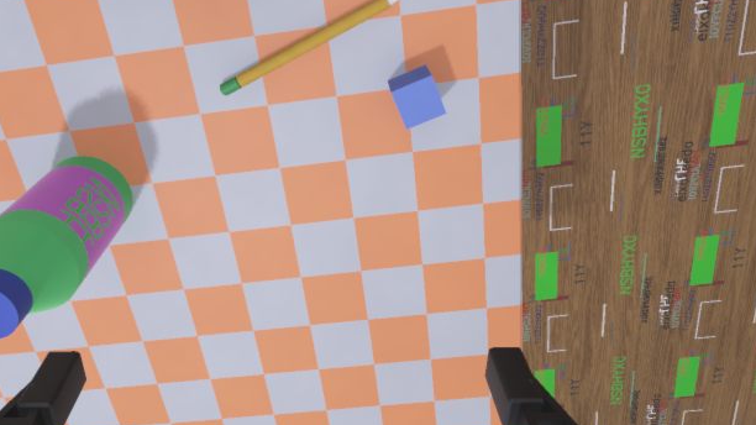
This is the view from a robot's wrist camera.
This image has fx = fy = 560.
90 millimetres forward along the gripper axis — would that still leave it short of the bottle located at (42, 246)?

yes

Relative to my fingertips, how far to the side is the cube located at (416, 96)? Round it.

My estimate is 6 centimetres right.

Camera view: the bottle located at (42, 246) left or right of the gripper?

Left for the bottle located at (42, 246).

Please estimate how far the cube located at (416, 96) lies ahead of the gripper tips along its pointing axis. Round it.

Approximately 19 centimetres.

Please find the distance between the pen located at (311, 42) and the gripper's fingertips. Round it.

The fingertips are 21 centimetres from the pen located at (311, 42).

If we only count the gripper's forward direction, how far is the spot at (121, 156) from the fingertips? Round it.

That'd be 22 centimetres.

